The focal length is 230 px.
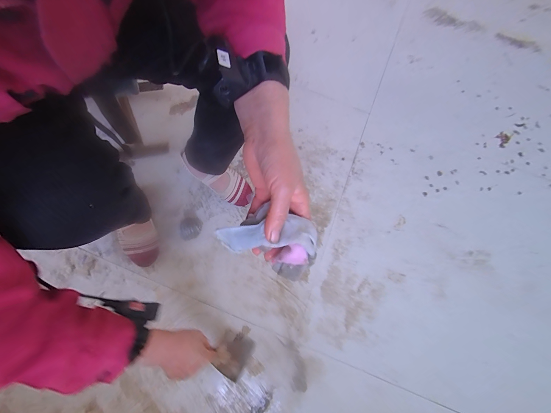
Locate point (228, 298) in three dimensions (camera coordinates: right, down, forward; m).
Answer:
(-0.117, 0.231, 0.585)

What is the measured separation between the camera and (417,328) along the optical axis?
0.57 meters

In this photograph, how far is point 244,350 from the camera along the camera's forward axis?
54.3 cm

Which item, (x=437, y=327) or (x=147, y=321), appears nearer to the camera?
(x=147, y=321)

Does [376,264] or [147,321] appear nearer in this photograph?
[147,321]

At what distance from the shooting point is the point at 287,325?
57.3cm

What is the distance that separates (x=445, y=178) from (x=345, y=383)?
24.84 inches

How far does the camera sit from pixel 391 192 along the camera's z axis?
0.70 meters

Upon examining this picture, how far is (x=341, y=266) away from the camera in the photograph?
0.63 m

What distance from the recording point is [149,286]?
587mm

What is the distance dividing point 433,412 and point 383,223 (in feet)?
1.44

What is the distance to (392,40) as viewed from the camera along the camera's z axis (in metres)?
1.01

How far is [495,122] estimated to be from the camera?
0.77 metres

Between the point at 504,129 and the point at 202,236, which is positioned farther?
the point at 504,129

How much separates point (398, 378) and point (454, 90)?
97.7 centimetres

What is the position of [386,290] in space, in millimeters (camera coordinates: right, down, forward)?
(290, 218, 605)

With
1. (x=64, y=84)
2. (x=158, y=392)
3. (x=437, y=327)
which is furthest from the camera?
(x=437, y=327)

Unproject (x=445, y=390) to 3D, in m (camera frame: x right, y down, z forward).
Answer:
(0.391, 0.424, 0.534)

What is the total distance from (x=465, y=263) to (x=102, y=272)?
0.95 meters

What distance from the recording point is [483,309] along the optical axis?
0.58 meters

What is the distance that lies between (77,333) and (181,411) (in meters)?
0.37

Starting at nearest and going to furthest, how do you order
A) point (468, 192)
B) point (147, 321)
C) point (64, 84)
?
1. point (64, 84)
2. point (147, 321)
3. point (468, 192)

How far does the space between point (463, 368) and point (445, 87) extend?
92.7 centimetres
